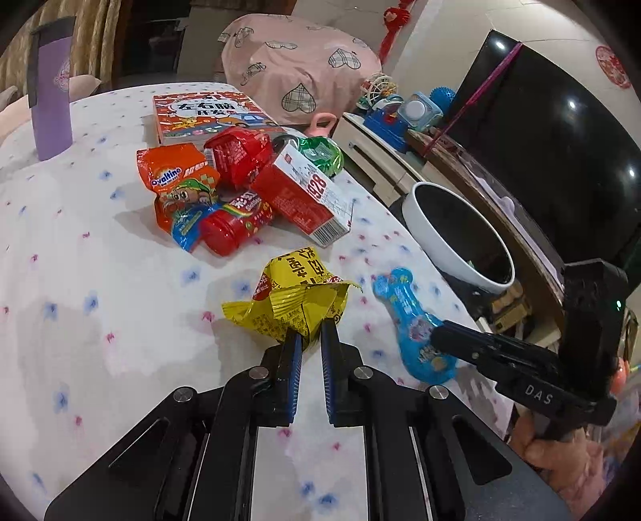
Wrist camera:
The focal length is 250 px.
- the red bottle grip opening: 3.1 centimeters
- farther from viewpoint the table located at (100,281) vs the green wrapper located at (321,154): the green wrapper
